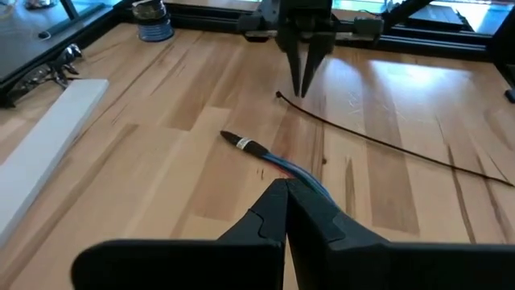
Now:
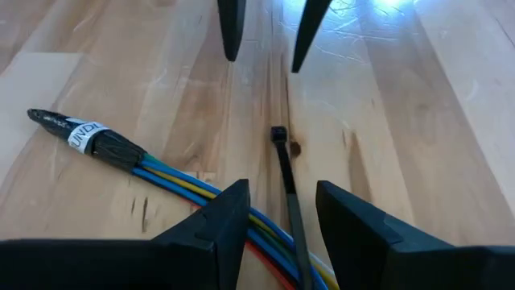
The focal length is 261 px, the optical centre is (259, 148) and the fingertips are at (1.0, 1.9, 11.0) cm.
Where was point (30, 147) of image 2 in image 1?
[215, 145]
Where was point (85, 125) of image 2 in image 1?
[243, 138]
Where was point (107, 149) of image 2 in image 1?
[251, 148]
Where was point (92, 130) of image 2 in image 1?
[247, 141]
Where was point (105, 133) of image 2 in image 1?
[251, 142]
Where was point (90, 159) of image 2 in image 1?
[241, 152]
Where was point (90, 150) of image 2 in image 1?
[245, 148]
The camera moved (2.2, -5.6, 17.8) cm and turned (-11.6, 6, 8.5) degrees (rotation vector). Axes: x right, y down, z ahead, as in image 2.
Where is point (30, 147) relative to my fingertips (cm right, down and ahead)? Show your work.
Same point in image 1: (215, 145)
Lens distortion: small
With the camera's turn undone = (215, 145) rotated by (11.6, -6, -8.5) degrees = (181, 100)
Parallax in x = 181 - 30 = 151 px
Pixels from centre = 181 - 259 = -78 px
Depth = (focal length * move right - pixels from centre * move ahead) / parallax = (261 * 2.2 - (-78) * 17.8) / 151 = (574.2 - (-1388.4)) / 151 = 1962.6 / 151 = 13.0 cm
Right of the camera = (x - centre x) * depth / focal length = (30 - 259) * 13.0 / 261 = -11.4 cm
Down from the camera = (y - centre y) * depth / focal length = (147 - 148) * 13.0 / 261 = 0.0 cm
From the fingertips = (right, down, depth) - fingertips = (-11.4, 0.0, 13.0) - (1.0, 1.9, 11.0) = (-12.4, -1.9, 2.0) cm
Between the fingers? no
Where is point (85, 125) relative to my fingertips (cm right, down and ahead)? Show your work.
Same point in image 1: (243, 138)
Lens distortion: small
With the camera's turn undone = (243, 138) rotated by (11.6, -6, -8.5) degrees = (209, 88)
Parallax in x = 209 - 85 = 124 px
Pixels from centre = 209 - 259 = -50 px
Depth = (focal length * move right - pixels from centre * move ahead) / parallax = (261 * 2.2 - (-50) * 17.8) / 124 = (574.2 - (-890)) / 124 = 1464.2 / 124 = 11.8 cm
Right of the camera = (x - centre x) * depth / focal length = (85 - 259) * 11.8 / 261 = -7.9 cm
Down from the camera = (y - centre y) * depth / focal length = (125 - 148) * 11.8 / 261 = -1.0 cm
From the fingertips = (right, down, depth) - fingertips = (-7.9, -1.0, 11.8) - (1.0, 1.9, 11.0) = (-8.9, -2.9, 0.8) cm
Between the fingers? no
